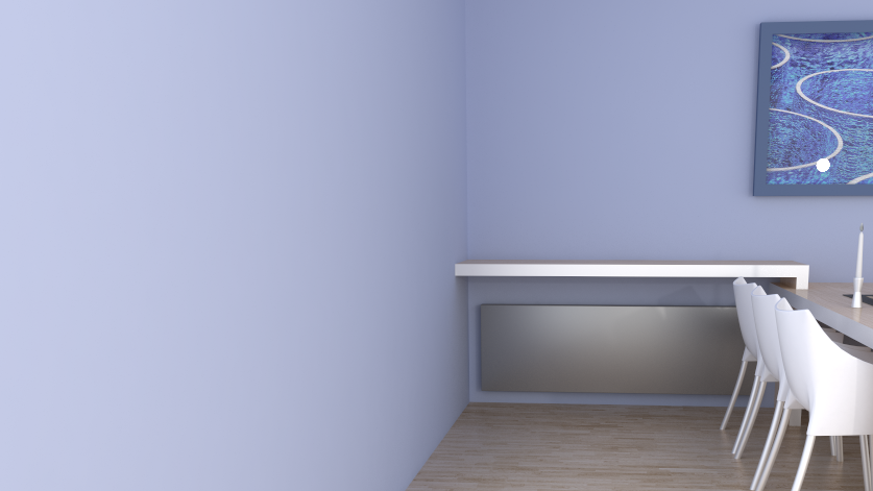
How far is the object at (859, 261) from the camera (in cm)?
381.3
